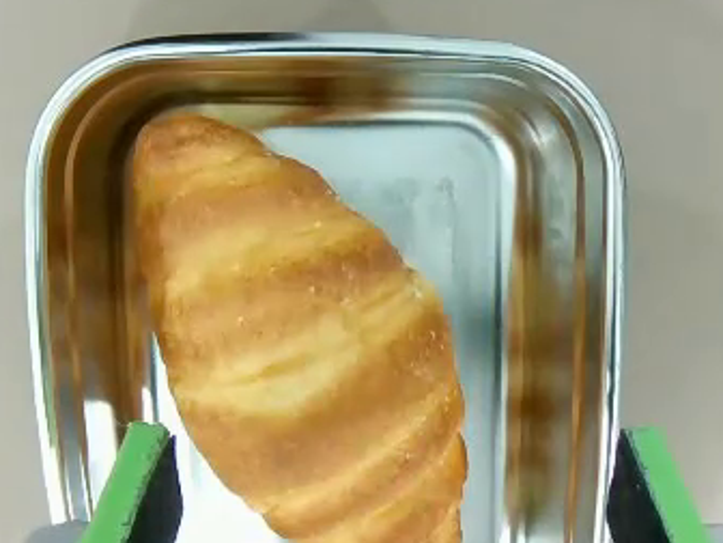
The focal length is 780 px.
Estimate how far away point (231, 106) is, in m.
0.20
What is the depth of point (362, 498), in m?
0.17
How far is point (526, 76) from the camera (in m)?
0.17
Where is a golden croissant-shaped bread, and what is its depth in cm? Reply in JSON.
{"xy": [306, 343], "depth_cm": 16.7}
